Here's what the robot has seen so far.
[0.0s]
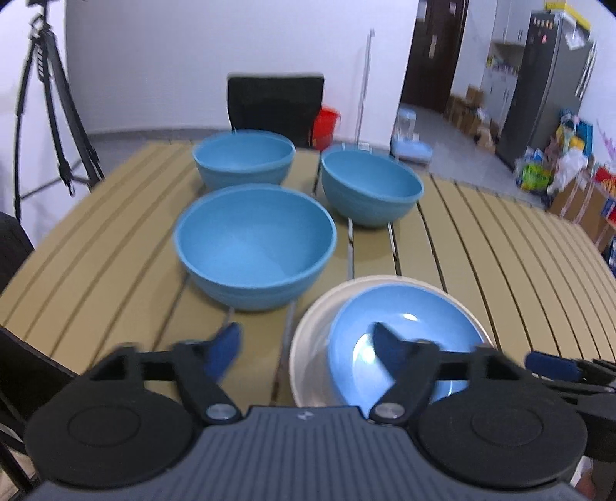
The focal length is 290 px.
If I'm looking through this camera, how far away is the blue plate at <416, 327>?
about 25.6 cm

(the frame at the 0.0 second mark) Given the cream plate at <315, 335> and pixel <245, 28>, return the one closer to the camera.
the cream plate at <315, 335>

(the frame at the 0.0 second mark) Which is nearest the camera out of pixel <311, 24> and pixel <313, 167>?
pixel <313, 167>

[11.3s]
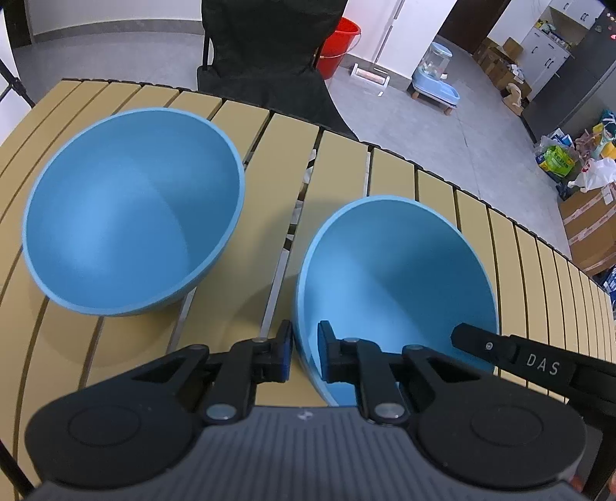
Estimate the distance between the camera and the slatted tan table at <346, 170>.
about 28.1 cm

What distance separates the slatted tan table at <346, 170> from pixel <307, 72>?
about 60.4 cm

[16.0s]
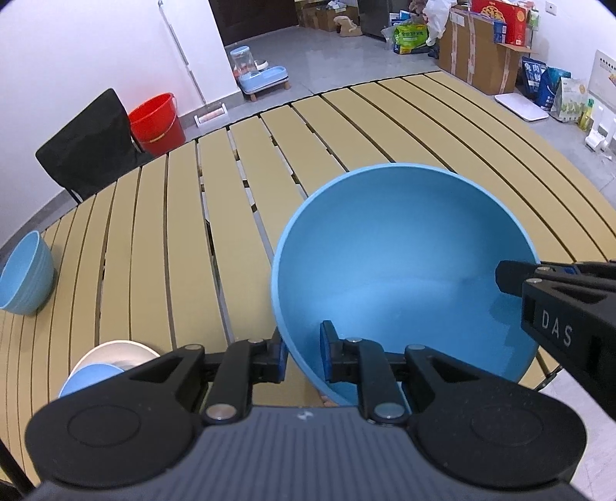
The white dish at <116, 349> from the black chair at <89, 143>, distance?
about 87.6 cm

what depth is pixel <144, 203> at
about 37.7 cm

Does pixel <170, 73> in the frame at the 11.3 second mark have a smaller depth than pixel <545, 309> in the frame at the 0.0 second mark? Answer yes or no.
no

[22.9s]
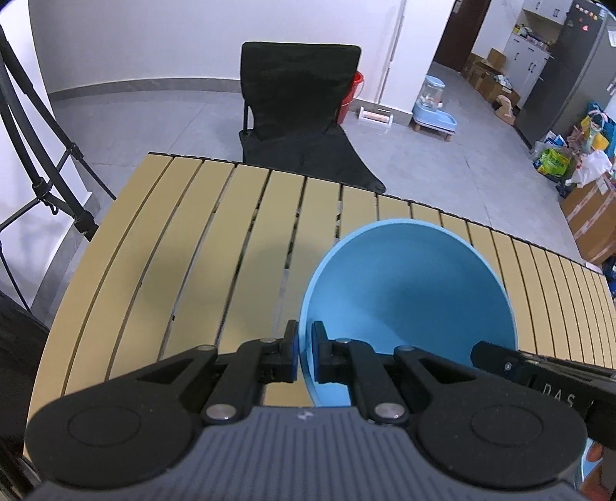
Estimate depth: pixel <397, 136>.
about 146.1 cm

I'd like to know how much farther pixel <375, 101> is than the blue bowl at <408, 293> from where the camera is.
about 125.0 cm

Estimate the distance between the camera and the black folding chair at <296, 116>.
about 80.8 cm

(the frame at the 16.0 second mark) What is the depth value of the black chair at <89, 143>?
about 70.5 cm

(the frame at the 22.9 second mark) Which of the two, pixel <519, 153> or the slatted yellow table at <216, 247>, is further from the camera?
pixel <519, 153>

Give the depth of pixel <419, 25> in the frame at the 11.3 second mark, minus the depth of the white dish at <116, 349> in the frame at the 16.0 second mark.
73.5 cm

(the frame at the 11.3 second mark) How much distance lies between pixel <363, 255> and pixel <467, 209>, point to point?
about 20.4 cm

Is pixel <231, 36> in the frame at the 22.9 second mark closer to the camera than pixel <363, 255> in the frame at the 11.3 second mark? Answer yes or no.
no

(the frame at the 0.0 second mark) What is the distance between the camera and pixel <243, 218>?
about 31.9 cm

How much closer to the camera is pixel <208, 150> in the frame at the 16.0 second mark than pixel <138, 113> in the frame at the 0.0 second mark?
127.6 cm

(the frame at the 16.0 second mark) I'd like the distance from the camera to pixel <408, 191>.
about 16.8 cm

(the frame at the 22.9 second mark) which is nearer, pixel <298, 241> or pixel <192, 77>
pixel <298, 241>

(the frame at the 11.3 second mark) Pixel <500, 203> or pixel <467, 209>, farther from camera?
pixel <500, 203>

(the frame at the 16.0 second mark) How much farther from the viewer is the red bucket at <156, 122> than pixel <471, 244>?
about 102.1 cm

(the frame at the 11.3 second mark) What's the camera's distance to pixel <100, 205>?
about 17.8 cm

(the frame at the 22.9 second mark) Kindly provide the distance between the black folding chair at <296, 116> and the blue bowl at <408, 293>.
about 77.3 cm

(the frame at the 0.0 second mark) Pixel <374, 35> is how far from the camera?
about 124.6 cm

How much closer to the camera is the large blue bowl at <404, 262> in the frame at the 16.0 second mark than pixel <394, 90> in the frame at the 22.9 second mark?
117.6 cm

